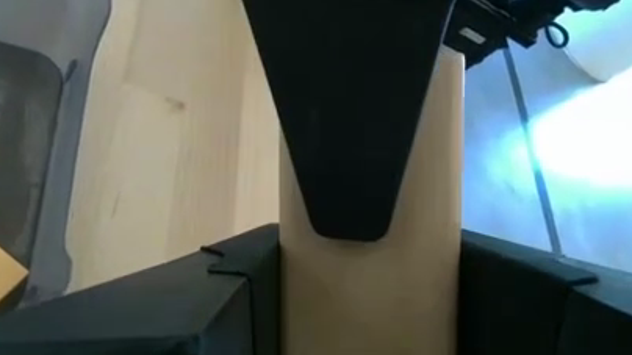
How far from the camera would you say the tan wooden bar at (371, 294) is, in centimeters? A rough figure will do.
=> 9 centimeters
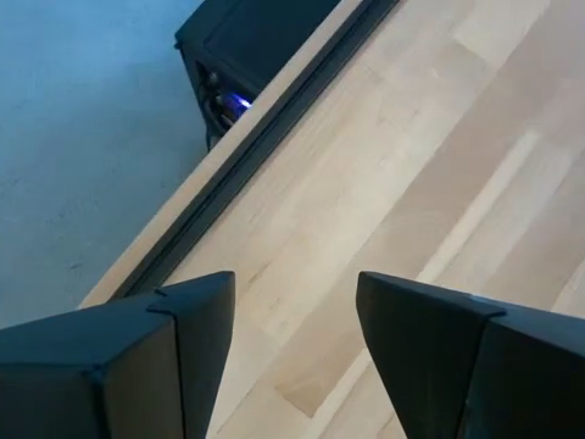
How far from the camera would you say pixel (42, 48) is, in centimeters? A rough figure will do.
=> 119 centimeters
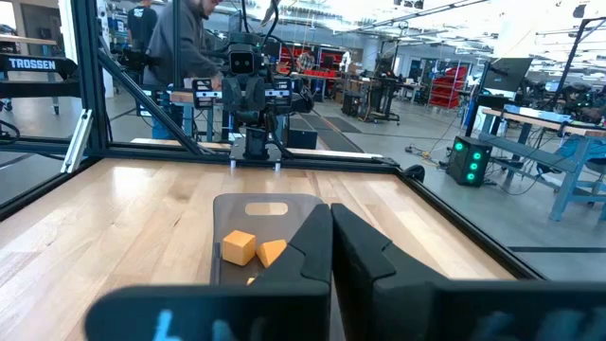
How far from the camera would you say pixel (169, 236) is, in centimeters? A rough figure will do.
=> 43 centimeters
